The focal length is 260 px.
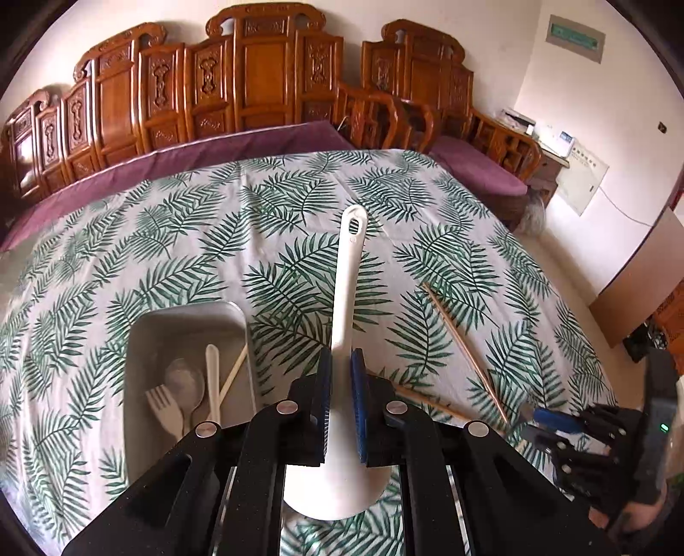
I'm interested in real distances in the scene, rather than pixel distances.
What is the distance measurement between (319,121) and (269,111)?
0.23m

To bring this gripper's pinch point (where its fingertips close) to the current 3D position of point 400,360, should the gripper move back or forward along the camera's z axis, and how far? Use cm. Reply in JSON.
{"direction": "forward", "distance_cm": 13.6}

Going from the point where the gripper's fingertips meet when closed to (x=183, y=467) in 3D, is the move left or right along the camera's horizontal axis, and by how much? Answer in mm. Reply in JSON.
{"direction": "left", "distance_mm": 44}

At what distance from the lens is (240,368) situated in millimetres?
237

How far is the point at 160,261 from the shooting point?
30.7 centimetres

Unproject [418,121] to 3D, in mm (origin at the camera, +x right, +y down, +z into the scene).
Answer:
(259, -572, 725)

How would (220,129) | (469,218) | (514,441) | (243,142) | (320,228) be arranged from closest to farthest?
(514,441), (320,228), (469,218), (243,142), (220,129)

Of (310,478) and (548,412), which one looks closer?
(310,478)

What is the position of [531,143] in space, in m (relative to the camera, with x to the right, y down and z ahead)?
(0.895, -0.695, 0.851)

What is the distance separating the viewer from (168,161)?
731 mm

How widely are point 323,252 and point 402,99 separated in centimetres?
72.1

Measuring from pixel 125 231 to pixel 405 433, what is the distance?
50.6 cm

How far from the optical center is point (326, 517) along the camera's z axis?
93 millimetres

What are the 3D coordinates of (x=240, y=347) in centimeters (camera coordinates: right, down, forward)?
(-10.3, 5.7, 24.9)

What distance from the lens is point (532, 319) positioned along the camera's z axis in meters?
0.32

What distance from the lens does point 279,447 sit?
6.3 centimetres

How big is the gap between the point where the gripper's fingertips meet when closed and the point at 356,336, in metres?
0.15

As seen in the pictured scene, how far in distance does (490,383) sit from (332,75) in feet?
4.15

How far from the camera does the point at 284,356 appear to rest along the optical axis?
0.26 metres

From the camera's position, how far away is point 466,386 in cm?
25.4

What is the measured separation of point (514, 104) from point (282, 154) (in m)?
1.76

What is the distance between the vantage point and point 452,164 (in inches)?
33.21

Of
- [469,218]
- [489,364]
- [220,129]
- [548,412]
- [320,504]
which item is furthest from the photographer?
[220,129]

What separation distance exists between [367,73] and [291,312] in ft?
4.07

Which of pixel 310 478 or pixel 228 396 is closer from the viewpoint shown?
pixel 310 478

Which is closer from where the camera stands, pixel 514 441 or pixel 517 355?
pixel 514 441

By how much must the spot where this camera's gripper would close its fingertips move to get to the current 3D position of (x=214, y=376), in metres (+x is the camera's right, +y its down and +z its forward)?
(-0.121, 0.046, 0.090)
